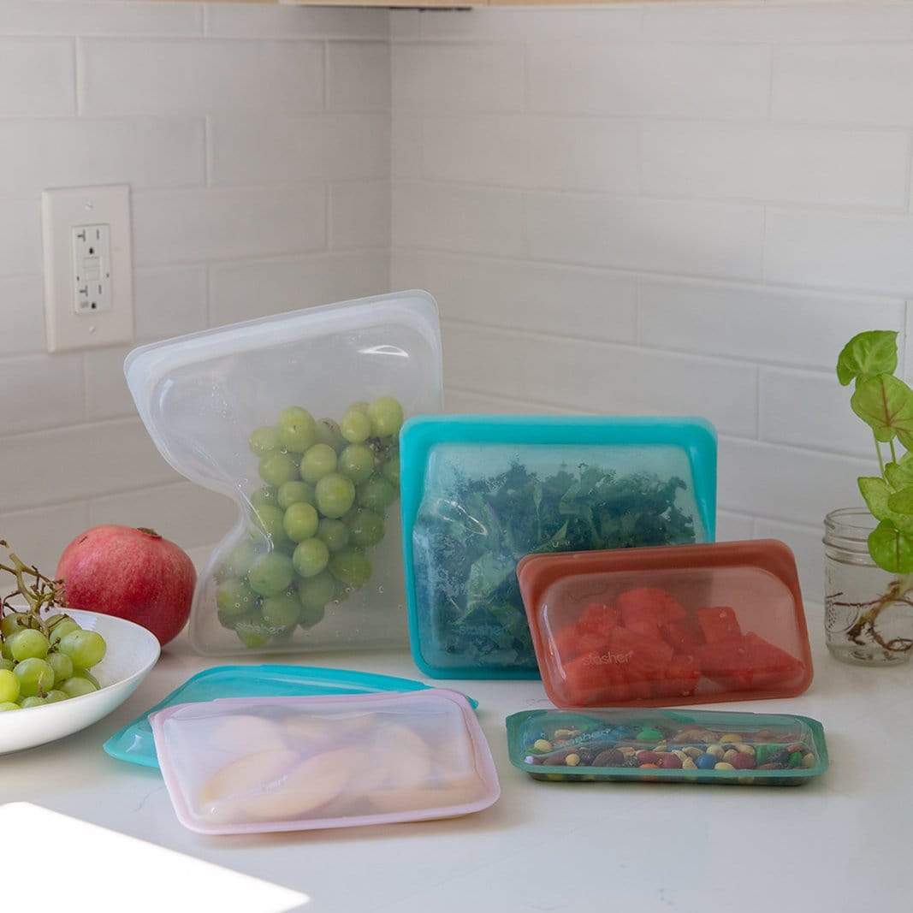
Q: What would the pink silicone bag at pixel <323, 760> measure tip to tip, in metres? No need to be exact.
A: 0.19 metres
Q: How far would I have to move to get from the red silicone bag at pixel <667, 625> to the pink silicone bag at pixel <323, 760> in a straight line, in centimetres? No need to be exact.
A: 27 centimetres
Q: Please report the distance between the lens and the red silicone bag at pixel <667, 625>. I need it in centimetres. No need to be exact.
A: 142 centimetres
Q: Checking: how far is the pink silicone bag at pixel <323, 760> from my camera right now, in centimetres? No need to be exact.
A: 128 centimetres
